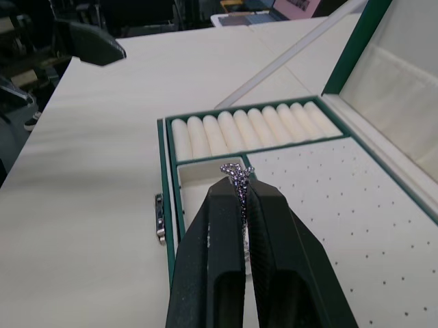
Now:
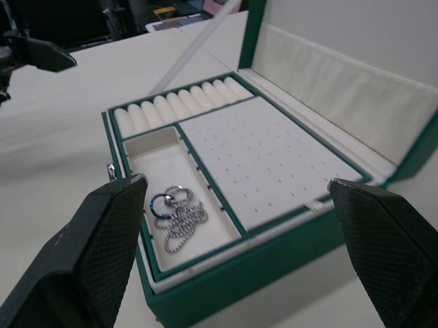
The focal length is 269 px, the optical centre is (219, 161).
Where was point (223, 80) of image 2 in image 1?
[303, 106]
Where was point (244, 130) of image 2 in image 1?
[333, 186]
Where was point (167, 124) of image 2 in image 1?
[232, 152]
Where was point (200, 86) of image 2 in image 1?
[276, 108]
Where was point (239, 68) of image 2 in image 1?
[324, 93]
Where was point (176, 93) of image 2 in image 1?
[246, 112]
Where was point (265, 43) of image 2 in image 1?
[367, 69]
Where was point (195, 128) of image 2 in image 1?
[267, 165]
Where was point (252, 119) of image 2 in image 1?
[343, 172]
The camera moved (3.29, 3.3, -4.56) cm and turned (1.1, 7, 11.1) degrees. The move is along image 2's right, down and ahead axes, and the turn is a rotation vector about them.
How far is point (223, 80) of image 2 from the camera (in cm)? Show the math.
In image 1: (303, 106)
Lens distortion: small
With the camera's turn undone = (303, 106) rotated by (-1.1, -7, -11.1) degrees = (257, 101)
Shift in x = 257 - 223 = 34 px
Pixels from centre = 257 - 219 = 38 px
Depth = (focal length * move right - pixels from centre * move ahead) / shift = (269 * 3.29 - 38 * (-4.56)) / 34 = (885.01 - (-173.28)) / 34 = 1058.29 / 34 = 31.1 cm
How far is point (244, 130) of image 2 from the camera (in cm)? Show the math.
In image 1: (333, 186)
Lens distortion: small
With the camera's turn undone = (333, 186) rotated by (-1.1, -7, -11.1) degrees = (299, 172)
Shift in x = 299 - 244 = 55 px
Pixels from centre = 299 - 219 = 80 px
Depth = (focal length * move right - pixels from centre * move ahead) / shift = (269 * 3.29 - 80 * (-4.56)) / 55 = (885.01 - (-364.8)) / 55 = 1249.81 / 55 = 22.7 cm
